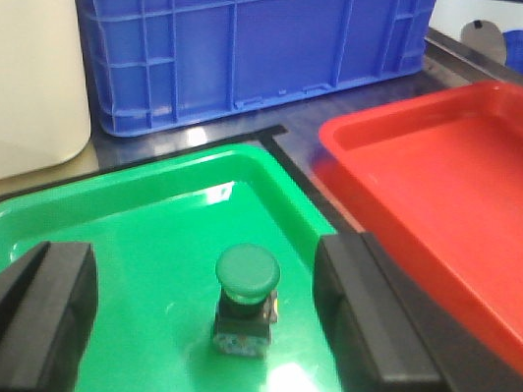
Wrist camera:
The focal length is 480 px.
Find the true width of the green button at x=248, y=268.

1.4 inches

Report the depth value at the green button at x=248, y=268.

11.1 inches

Please report the distance between the lens and the red tray at x=431, y=169.

18.3 inches

